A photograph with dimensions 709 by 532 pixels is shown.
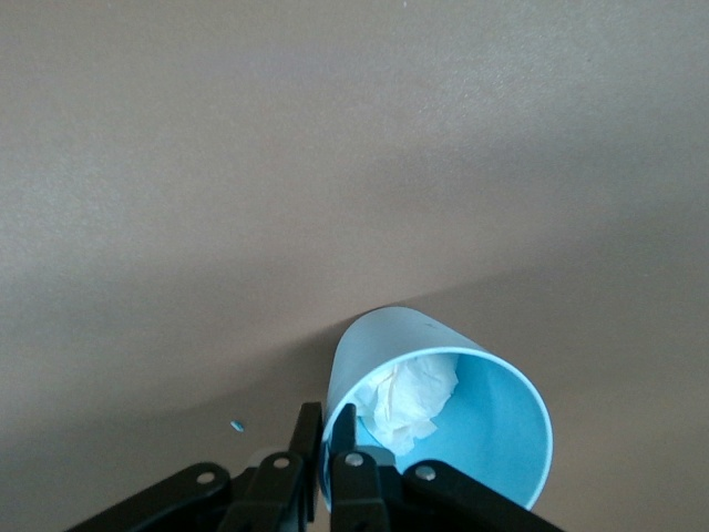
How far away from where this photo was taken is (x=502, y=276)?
212mm

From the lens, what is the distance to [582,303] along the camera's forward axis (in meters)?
0.219

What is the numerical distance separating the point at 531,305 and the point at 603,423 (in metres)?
0.084

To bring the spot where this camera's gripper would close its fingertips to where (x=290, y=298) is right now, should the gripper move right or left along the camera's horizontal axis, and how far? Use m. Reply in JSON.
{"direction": "left", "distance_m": 0.020}

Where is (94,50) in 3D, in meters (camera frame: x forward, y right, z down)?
(0.174, -0.107, -0.089)

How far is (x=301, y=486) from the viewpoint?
113mm

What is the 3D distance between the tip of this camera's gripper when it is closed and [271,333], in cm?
5.8

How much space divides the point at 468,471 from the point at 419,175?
127 mm

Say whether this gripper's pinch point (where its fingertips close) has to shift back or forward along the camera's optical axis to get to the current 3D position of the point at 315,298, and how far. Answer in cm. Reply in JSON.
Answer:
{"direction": "forward", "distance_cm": 4.0}

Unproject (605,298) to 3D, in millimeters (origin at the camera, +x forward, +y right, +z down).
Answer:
(220, 128, 16)

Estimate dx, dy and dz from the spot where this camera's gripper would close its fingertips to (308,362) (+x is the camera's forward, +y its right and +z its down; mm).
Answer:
(46, -13, -13)

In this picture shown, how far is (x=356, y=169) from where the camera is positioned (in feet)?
0.638

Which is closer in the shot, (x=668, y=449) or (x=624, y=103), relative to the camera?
(x=624, y=103)

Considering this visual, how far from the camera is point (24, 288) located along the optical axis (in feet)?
0.620

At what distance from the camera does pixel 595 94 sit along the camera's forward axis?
0.199 meters

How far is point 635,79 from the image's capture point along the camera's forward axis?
0.200 m

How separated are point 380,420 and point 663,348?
0.161 meters

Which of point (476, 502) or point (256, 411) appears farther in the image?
point (256, 411)

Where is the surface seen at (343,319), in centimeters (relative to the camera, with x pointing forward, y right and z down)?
(20.7, -0.6, 2.5)

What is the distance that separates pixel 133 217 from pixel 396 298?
0.125 metres

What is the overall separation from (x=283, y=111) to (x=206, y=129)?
3.4cm

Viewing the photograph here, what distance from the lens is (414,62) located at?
188 mm

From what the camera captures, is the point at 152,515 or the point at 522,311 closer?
the point at 152,515

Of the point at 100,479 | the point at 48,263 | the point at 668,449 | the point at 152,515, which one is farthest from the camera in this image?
the point at 668,449

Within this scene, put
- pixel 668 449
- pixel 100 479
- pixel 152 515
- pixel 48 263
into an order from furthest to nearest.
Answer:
pixel 668 449 > pixel 100 479 > pixel 48 263 > pixel 152 515

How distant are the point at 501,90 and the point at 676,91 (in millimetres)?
87

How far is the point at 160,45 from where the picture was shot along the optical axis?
17.6 cm
